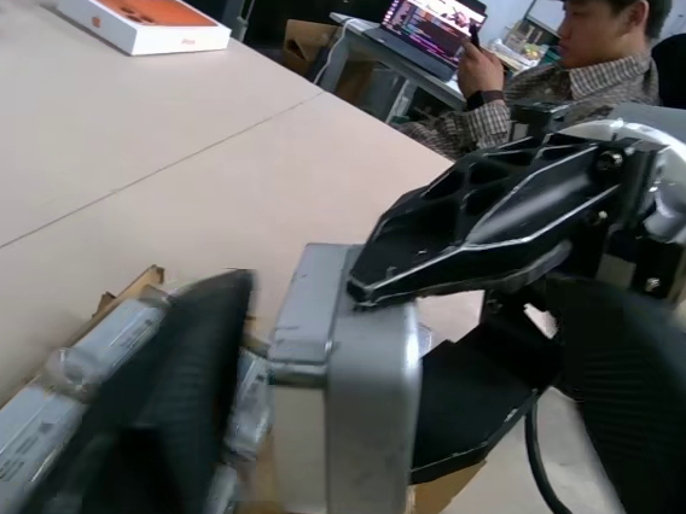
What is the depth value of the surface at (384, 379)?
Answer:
3 inches
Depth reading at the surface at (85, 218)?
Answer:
11 inches
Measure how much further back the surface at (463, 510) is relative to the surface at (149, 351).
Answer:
6 inches
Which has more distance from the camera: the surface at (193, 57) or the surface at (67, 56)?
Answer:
the surface at (193, 57)
